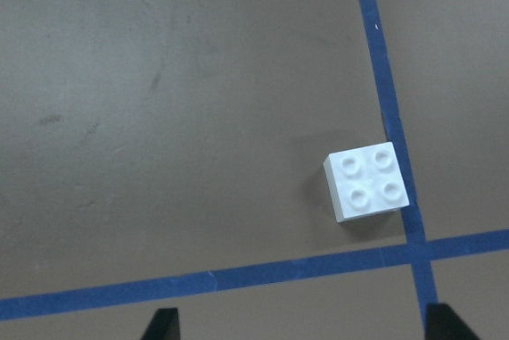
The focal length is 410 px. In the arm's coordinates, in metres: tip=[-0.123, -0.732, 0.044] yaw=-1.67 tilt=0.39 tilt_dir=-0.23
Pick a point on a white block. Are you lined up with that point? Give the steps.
White block: at (365, 181)
Going straight down, the gripper lands at: (290, 311)
Gap right in the picture: about 0.034 m
Gap up in the picture: about 0.058 m
Picture right, in the arm's axes = (cos(yaw), sin(yaw)) = (cos(-1.67), sin(-1.67)) = (-0.099, -0.995)
Picture up, in the arm's axes = (-sin(yaw), cos(yaw)) = (0.995, -0.099)
Move = gap right * picture right + gap up * picture up = 0.034 * (-0.099, -0.995) + 0.058 * (0.995, -0.099) = (0.054, -0.040) m
New position = tip + move = (-0.123, -0.732) + (0.054, -0.040) = (-0.069, -0.772) m
Distance to move = sqrt(0.054^2 + (-0.040)^2) = 0.067 m
Lined up (within 0.02 m)? 0.067 >= 0.02, so no
